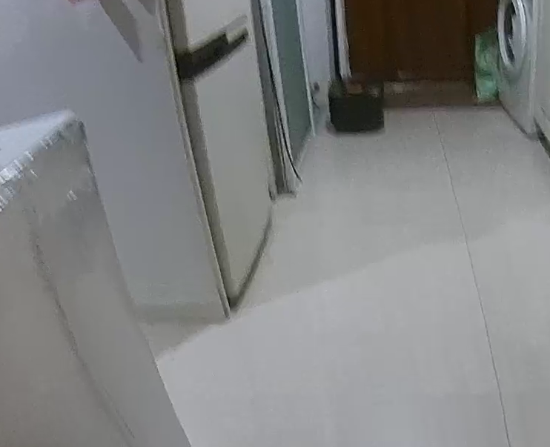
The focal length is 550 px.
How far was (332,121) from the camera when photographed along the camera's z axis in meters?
2.593

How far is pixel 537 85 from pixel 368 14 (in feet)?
3.745

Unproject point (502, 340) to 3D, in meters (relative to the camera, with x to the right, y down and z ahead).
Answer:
(0.541, 0.271, 1.218)

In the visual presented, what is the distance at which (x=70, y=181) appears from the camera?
0.615 m

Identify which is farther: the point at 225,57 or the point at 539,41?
the point at 539,41

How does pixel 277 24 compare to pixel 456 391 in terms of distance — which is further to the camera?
pixel 277 24

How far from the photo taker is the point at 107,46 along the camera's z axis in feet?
3.795

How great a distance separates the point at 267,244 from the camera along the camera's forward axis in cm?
178.3

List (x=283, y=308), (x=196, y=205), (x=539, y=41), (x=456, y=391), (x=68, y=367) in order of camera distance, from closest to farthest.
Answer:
1. (x=68, y=367)
2. (x=456, y=391)
3. (x=196, y=205)
4. (x=283, y=308)
5. (x=539, y=41)

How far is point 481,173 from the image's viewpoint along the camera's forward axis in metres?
2.036

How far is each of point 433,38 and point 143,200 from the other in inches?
87.69

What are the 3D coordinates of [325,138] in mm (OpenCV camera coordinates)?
(225, -402, 2577)

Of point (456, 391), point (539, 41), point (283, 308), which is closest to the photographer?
point (456, 391)

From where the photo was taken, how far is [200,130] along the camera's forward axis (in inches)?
50.12

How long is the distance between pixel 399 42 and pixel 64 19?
2245 mm

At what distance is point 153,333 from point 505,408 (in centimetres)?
93.0

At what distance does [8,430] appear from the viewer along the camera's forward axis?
1.509ft

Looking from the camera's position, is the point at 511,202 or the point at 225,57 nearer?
the point at 225,57

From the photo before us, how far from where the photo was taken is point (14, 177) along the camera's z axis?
0.505 m

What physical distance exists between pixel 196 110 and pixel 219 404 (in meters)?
0.665

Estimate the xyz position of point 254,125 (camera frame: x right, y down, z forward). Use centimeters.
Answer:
(-6.8, -30.4, 170.3)

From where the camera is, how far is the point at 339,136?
2.582 m

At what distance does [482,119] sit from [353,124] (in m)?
0.649
